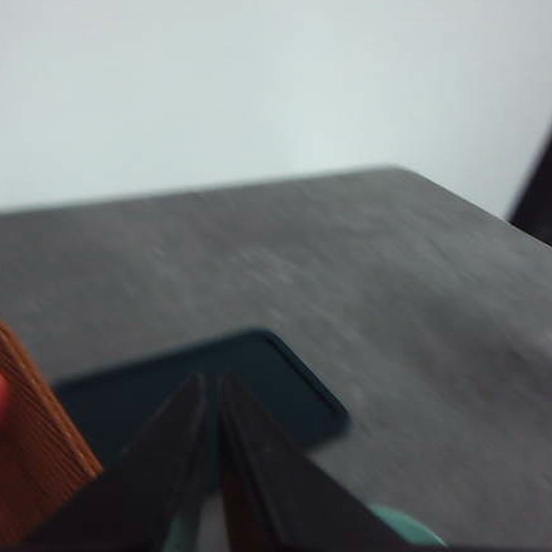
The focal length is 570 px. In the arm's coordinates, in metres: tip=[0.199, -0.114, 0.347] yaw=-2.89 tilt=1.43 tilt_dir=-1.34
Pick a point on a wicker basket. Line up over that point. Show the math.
Wicker basket: pixel (43, 461)
Going straight down, the gripper lands: below the picture
Gap right in the picture ~ -0.093 m
Gap up in the picture ~ 0.215 m
Picture right, in the arm's axes = (cos(yaw), sin(yaw)) = (cos(-2.89), sin(-2.89)) = (-0.969, -0.249)
Picture up, in the arm's axes = (-sin(yaw), cos(yaw)) = (0.249, -0.969)
Move = gap right * picture right + gap up * picture up = -0.093 * (-0.969, -0.249) + 0.215 * (0.249, -0.969) = (0.144, -0.185) m
New position = tip + move = (0.199, -0.114) + (0.144, -0.185) = (0.343, -0.299) m
Distance to move = sqrt(0.144**2 + (-0.185)**2) = 0.234 m
Lined up before the move (within 0.02 m)? 0.234 >= 0.02, so no
